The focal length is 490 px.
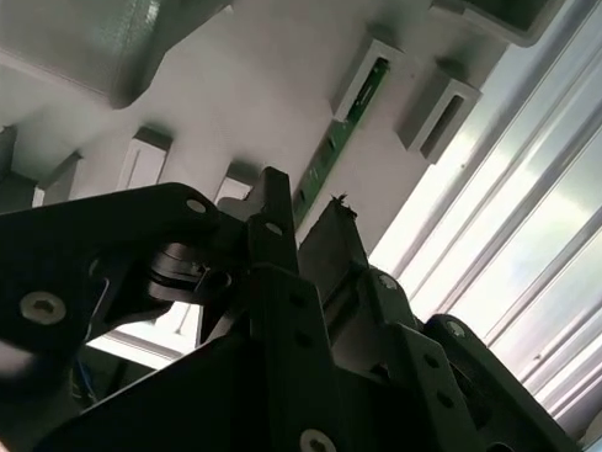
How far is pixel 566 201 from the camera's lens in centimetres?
26.4

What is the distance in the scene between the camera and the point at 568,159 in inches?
9.94

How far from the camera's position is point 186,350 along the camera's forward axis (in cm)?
31.6

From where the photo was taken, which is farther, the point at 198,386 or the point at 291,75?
the point at 291,75

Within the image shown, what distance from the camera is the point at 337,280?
0.428 feet

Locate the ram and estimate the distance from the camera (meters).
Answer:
(334,148), 0.229 meters

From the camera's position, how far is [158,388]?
6.8 cm

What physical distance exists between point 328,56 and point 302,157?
49 millimetres

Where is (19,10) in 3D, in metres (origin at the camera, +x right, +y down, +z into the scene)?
(-0.048, -0.037, 0.080)

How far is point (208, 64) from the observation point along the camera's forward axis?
218 millimetres

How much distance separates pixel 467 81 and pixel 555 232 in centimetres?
10.5

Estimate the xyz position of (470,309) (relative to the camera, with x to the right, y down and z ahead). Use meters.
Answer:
(0.102, 0.051, 0.299)

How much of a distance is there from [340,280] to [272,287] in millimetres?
43

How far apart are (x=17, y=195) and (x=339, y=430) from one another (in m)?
0.227

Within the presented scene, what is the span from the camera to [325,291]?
0.131 m

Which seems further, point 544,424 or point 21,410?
point 544,424

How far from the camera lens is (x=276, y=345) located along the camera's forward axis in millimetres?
77

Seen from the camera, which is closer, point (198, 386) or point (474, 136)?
point (198, 386)
